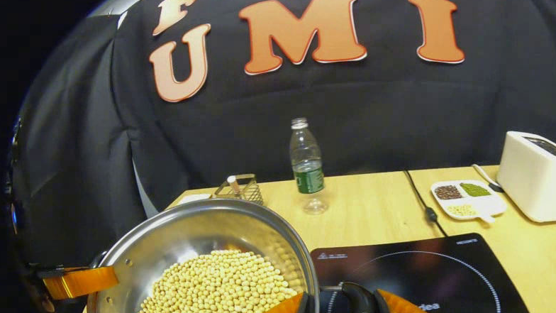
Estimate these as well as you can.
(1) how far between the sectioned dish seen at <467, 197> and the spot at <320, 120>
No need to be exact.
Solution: About 0.46 metres.
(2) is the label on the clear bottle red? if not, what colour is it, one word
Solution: Green
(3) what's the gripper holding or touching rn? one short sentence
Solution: The orange fingers are at the sides of a metal pot.
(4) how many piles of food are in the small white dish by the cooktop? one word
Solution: Three
